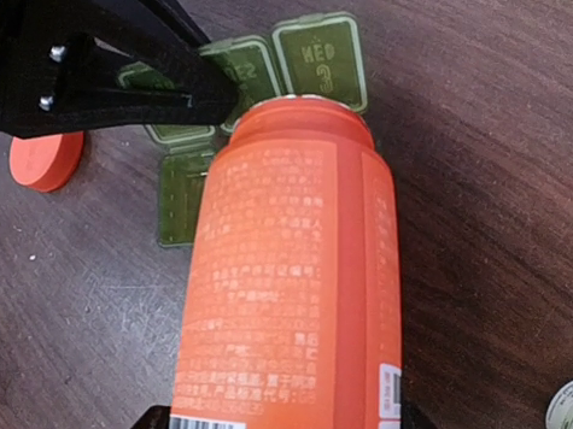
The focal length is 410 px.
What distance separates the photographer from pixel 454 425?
132 millimetres

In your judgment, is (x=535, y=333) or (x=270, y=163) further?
(x=535, y=333)

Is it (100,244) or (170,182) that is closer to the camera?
(170,182)

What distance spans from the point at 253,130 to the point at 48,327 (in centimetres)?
17.9

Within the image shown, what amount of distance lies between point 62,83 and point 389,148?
12.4 cm

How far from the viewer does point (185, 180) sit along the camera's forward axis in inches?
6.13

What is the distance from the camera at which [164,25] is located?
0.11m

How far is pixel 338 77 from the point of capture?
0.427ft

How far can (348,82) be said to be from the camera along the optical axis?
13.2 centimetres

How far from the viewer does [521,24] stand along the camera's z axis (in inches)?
5.92

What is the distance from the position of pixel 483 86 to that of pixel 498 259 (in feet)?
0.23

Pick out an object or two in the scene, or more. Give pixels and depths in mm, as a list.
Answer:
- orange bottle (293, 282): 77 mm

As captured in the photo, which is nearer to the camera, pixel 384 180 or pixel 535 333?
pixel 384 180

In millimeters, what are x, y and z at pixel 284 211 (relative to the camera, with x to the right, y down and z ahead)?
(-1, -1, 85)

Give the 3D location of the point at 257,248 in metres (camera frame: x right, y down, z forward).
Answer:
(-0.006, 0.007, 0.082)

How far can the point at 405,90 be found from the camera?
0.533ft

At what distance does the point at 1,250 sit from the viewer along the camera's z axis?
0.22 meters

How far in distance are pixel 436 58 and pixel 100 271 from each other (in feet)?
0.62
